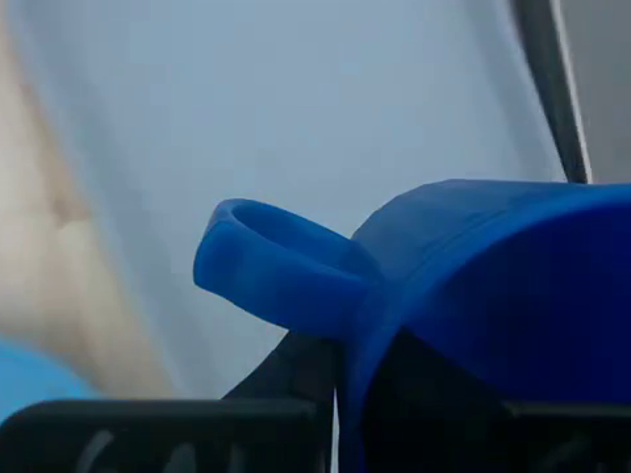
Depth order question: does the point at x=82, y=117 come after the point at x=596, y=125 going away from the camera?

no

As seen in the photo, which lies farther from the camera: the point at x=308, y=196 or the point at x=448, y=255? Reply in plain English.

It's the point at x=308, y=196.

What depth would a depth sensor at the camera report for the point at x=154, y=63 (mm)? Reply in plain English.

Somewhere near 309 millimeters.

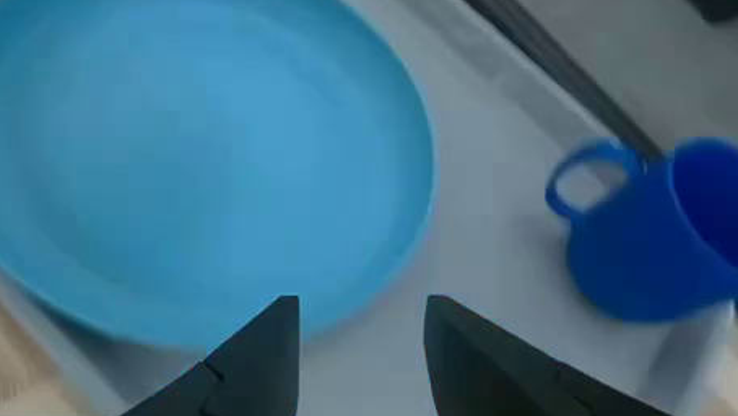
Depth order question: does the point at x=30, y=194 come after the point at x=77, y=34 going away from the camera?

no

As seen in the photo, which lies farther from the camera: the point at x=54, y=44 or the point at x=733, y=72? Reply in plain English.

It's the point at x=733, y=72.

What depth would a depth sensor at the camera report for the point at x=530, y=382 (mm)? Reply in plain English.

Somewhere near 71 millimeters.

